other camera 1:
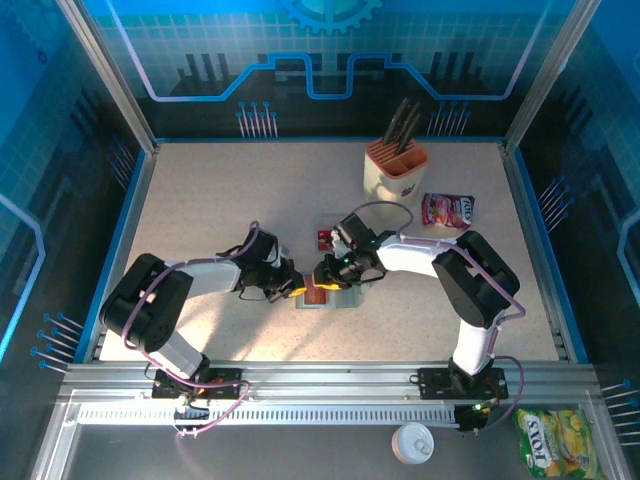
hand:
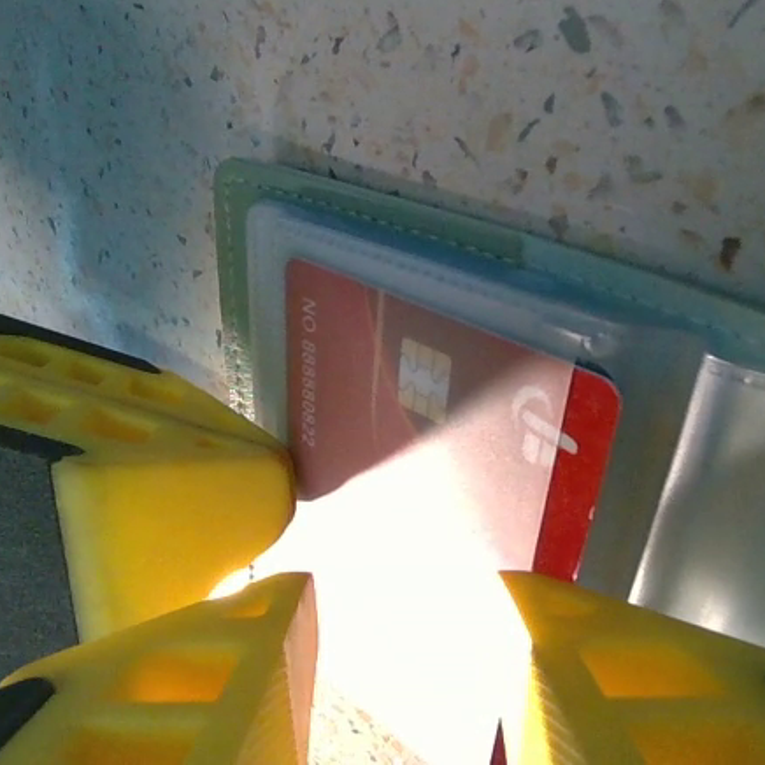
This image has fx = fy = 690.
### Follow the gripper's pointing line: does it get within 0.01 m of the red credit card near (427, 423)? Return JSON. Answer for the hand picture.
{"result": false}

